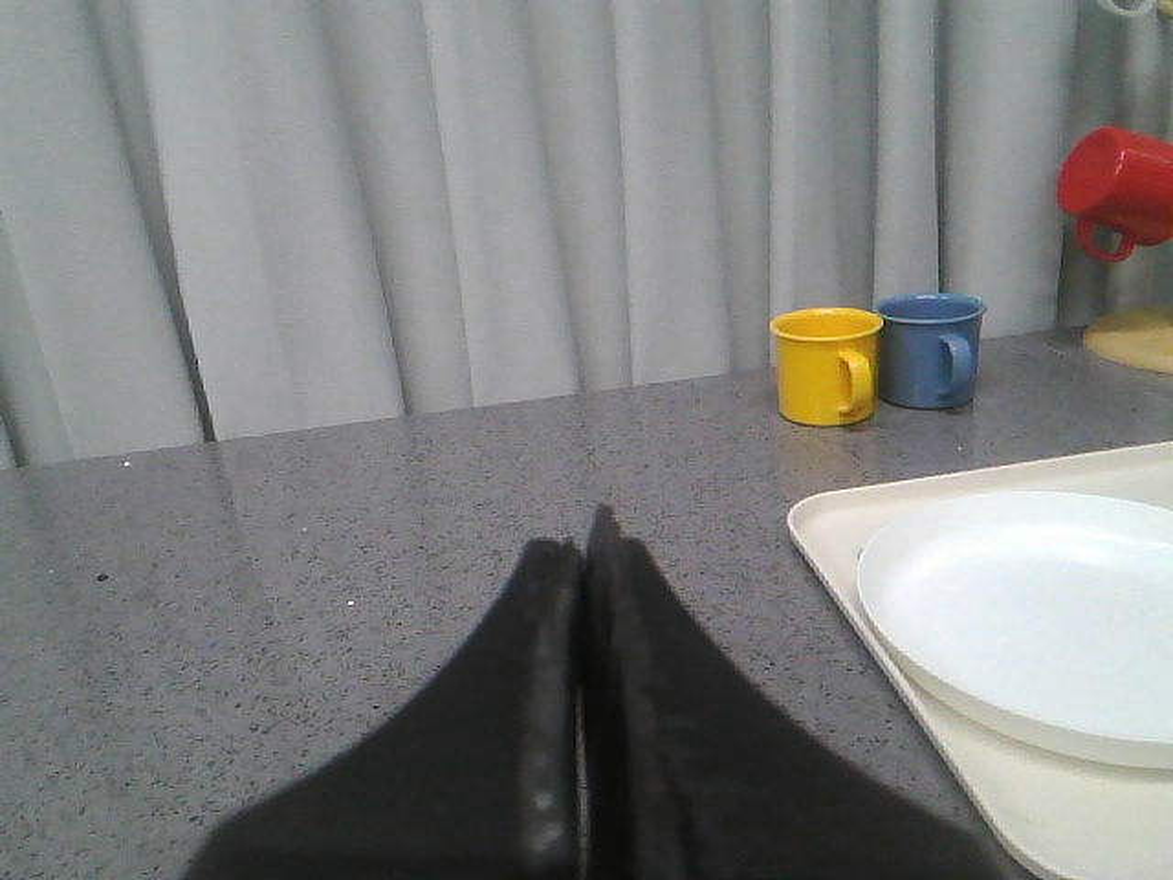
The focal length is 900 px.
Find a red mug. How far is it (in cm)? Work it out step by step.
Pixel: (1118, 173)
Edges: (1115, 127), (1115, 261)
Size in pixels = 261 - 127 = 134 px
Actual size ≈ 10.2 cm
Distance from the camera = focal length · actual size / size in pixels = 900 · 10.2 / 134 = 68.5 cm
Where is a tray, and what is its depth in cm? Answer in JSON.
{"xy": [1076, 820], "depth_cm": 30.5}
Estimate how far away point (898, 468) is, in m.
0.574
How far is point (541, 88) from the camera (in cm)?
69.8
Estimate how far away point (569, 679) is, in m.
0.086
